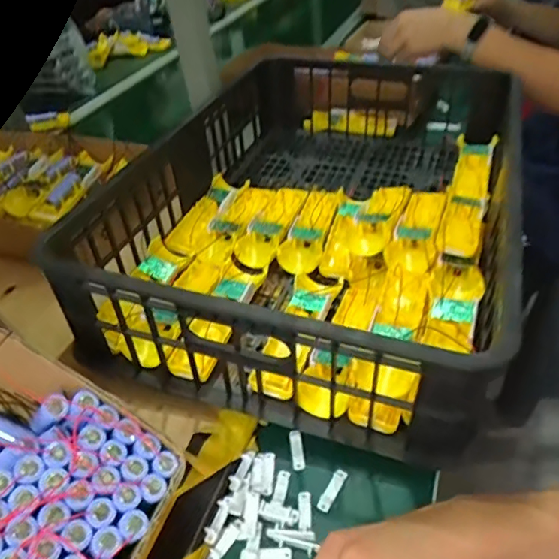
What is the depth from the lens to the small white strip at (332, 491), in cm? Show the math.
Edges: (343, 470), (320, 511)
Physical span across the line of sight ≈ 3.8 cm
Apparent span = √((343 - 320)² + (511 - 470)²) = 47 px
Focal length ≈ 500 px
Distance = focal length · physical span / apparent span = 500 · 3.8 / 47 = 40.4 cm
